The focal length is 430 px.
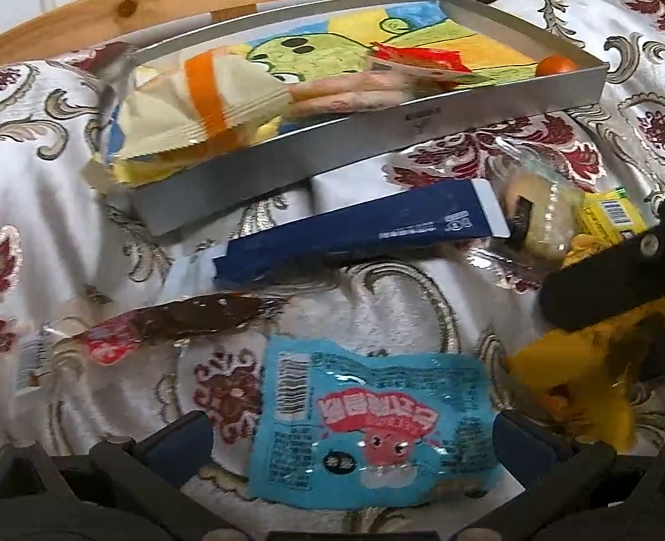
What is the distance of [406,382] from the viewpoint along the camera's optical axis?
15.9 centimetres

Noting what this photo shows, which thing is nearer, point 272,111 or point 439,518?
point 439,518

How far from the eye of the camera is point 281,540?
2.25 inches

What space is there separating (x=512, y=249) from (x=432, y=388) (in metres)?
0.087

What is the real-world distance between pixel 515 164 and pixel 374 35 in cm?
24.2

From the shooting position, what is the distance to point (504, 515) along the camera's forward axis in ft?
0.197

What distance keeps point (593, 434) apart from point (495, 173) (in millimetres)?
148

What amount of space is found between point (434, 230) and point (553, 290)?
0.258 feet

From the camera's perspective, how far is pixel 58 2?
13.57 inches

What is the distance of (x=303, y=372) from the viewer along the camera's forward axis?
0.528 feet

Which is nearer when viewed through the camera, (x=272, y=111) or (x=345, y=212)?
(x=272, y=111)

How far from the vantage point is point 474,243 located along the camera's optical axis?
0.676 feet

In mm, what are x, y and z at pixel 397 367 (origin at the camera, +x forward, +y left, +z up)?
(163, -25, -37)

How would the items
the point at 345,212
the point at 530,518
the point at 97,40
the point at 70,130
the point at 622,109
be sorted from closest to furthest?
the point at 530,518
the point at 345,212
the point at 70,130
the point at 622,109
the point at 97,40

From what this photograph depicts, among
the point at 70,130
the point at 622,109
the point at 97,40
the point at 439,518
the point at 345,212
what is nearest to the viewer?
the point at 439,518

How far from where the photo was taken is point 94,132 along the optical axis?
0.244 metres

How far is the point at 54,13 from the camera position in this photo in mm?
307

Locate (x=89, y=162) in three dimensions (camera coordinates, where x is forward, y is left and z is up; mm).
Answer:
(193, 123, 57)

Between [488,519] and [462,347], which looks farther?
[462,347]

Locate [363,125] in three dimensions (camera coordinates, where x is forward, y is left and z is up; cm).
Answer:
(22.8, -1.6, 7.9)

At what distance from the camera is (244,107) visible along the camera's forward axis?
0.581 feet

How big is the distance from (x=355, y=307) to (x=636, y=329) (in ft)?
0.402

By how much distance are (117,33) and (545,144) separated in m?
0.391
